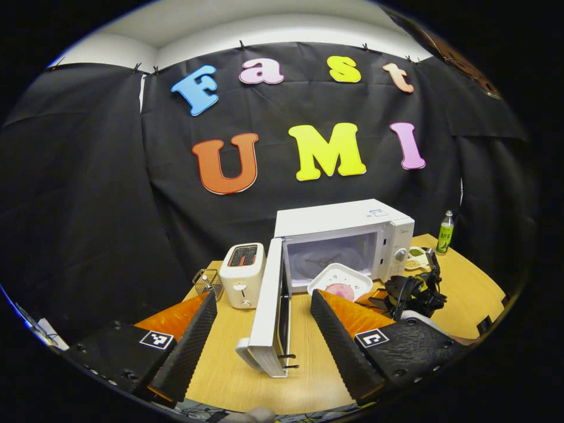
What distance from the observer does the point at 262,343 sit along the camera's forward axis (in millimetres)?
154

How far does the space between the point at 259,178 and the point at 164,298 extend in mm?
806

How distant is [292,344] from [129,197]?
0.84 meters

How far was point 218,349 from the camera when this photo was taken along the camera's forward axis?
12.44 inches

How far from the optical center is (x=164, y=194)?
740 mm

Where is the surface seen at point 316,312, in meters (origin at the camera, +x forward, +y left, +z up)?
(0.126, -0.029, -0.089)

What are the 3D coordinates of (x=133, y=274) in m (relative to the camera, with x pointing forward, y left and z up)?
(0.573, 0.630, -0.304)

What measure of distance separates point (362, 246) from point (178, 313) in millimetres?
600

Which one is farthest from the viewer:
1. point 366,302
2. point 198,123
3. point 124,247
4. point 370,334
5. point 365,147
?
point 365,147

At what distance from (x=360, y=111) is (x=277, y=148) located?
19.52 inches

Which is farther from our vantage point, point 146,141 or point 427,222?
point 427,222

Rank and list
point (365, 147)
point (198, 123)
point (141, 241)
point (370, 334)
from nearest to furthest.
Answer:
point (370, 334), point (141, 241), point (198, 123), point (365, 147)

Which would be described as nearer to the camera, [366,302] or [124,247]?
[366,302]

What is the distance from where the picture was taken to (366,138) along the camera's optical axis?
0.80 metres

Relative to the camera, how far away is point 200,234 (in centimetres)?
81.5

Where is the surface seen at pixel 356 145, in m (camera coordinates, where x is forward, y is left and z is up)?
(0.806, -0.365, 0.356)

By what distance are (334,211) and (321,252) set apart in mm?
186

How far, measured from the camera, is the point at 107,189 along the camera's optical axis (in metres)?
0.51

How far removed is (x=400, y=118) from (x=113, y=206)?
4.732 ft

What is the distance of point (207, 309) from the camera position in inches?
4.36

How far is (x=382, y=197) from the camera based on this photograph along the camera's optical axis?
2.748ft

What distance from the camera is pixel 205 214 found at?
2.591 ft
